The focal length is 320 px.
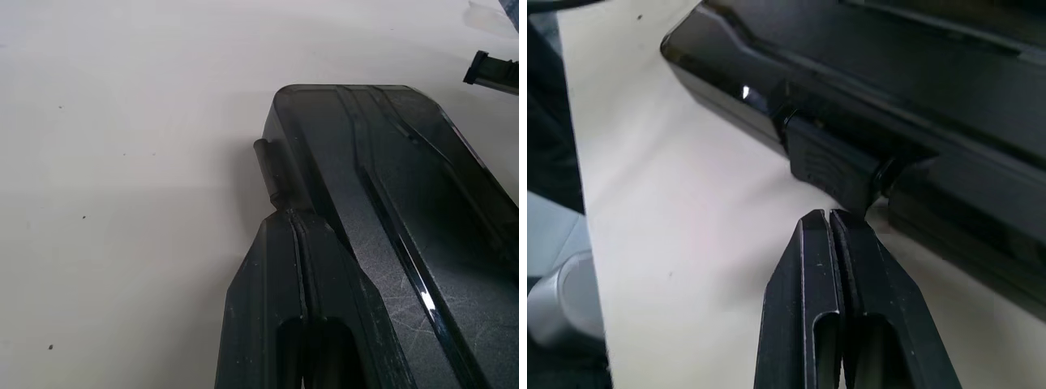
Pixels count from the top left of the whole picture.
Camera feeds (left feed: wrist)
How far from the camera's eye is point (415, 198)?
0.10 metres

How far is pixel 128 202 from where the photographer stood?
10.8cm

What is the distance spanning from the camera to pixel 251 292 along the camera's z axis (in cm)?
6.1

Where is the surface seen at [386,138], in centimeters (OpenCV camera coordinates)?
(4.5, -2.0, 11.3)

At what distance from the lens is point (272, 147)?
11.7cm

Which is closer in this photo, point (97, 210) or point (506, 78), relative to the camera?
point (97, 210)

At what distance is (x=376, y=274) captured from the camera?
0.261 ft

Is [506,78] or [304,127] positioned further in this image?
[506,78]

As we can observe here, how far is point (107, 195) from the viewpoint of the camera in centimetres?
10.8

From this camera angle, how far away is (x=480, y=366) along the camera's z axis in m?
0.07

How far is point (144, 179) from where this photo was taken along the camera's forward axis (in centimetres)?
11.5

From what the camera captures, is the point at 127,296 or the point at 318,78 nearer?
the point at 127,296

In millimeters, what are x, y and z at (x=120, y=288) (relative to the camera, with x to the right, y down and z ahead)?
(-40, 27, 91)

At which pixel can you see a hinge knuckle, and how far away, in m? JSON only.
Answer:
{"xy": [272, 169], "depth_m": 0.110}

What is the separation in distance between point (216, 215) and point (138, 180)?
0.102ft

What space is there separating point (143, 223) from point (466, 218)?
10.2 cm

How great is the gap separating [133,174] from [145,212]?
0.67 inches

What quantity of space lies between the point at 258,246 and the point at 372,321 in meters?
0.03
